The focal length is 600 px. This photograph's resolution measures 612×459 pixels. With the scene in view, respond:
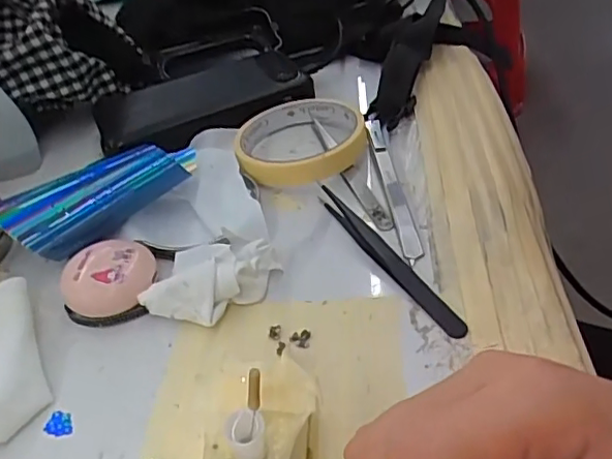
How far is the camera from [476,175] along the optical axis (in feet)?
1.20

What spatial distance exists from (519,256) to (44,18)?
1.164 ft

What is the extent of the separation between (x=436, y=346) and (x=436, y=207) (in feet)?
0.33

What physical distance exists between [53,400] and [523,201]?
27.0 cm

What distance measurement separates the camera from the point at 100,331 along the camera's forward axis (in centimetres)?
31.3

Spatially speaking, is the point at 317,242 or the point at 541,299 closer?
the point at 541,299

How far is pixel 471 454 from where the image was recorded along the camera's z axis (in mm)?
143

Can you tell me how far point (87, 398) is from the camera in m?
0.28

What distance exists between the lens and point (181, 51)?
0.53 meters

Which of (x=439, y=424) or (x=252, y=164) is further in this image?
(x=252, y=164)

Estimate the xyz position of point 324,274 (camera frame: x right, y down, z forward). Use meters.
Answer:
(0.010, 0.024, 0.326)

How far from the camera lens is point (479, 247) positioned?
32.1cm

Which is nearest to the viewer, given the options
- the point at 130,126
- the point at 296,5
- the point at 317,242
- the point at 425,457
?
the point at 425,457

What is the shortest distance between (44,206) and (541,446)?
28.5cm

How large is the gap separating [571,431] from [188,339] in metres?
0.19

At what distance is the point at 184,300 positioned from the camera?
30.2 centimetres

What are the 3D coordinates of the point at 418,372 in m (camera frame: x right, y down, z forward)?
(0.051, 0.065, 0.272)

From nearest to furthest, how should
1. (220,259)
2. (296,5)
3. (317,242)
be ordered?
(220,259), (317,242), (296,5)

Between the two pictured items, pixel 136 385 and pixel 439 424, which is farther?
pixel 136 385

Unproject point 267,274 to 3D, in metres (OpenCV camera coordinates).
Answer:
(-0.020, 0.024, 0.319)

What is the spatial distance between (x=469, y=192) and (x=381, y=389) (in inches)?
5.62

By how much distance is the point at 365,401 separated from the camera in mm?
264

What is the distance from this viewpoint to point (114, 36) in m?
0.50
